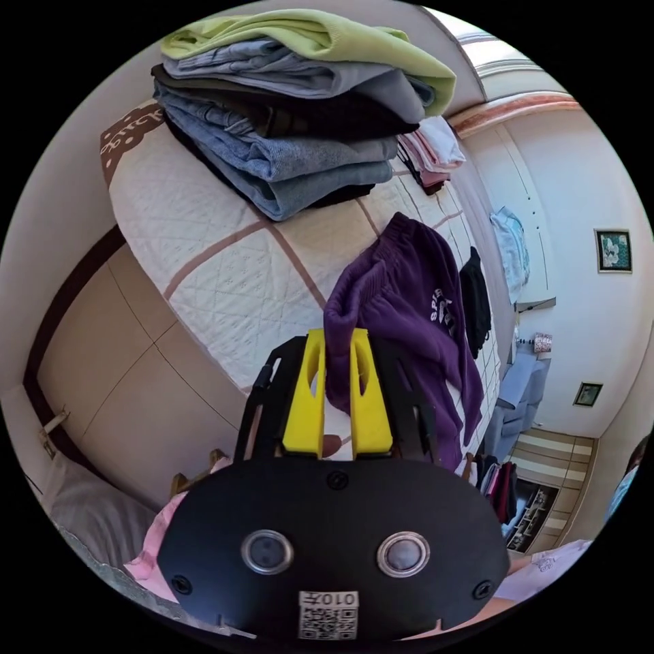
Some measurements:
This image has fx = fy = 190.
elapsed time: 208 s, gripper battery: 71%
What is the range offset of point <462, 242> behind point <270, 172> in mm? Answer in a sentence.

Taking point <270, 172> as the reference, point <462, 242> is farther away by 439 millimeters.

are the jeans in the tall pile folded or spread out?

folded and stacked

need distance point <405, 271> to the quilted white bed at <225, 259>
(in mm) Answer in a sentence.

A straight line from point <405, 271> to the quilted white bed at <225, 259> would be 273 millimeters long.

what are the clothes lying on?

they're on a bed with a white quilted cover that has brownish stripes.

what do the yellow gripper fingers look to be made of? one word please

plastic

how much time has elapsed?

208 s

